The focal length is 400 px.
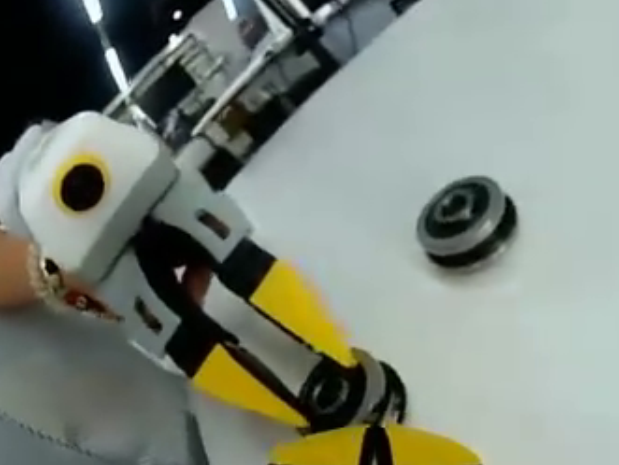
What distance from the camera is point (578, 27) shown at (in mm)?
218

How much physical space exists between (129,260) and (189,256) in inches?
1.37

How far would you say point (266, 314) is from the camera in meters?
0.150

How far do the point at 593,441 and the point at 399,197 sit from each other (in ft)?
0.587

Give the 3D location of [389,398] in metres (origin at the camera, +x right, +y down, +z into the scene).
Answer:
(0.026, 0.058, 0.127)

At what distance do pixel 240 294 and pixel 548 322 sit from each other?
116 millimetres

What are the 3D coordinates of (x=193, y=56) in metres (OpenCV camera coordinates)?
(-1.594, -2.269, 4.685)

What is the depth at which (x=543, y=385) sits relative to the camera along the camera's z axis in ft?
0.325

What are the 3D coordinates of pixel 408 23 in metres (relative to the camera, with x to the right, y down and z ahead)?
(0.161, -0.368, 0.606)

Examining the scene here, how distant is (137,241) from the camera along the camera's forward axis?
191 millimetres

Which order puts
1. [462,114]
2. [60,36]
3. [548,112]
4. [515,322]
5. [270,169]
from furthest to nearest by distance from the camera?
[60,36] → [270,169] → [462,114] → [548,112] → [515,322]

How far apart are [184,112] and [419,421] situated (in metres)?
3.996

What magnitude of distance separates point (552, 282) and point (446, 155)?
0.127 meters

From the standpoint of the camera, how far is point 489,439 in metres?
0.101

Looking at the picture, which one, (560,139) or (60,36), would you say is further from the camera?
(60,36)

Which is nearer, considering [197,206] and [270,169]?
[197,206]

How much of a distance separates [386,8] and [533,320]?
2.142 m

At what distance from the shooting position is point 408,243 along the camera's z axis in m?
0.199

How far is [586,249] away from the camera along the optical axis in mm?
117

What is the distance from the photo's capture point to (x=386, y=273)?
195 mm

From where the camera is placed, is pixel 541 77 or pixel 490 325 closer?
pixel 490 325

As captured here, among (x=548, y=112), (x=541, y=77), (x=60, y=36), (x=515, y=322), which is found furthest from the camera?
(x=60, y=36)

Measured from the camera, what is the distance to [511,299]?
0.130 m
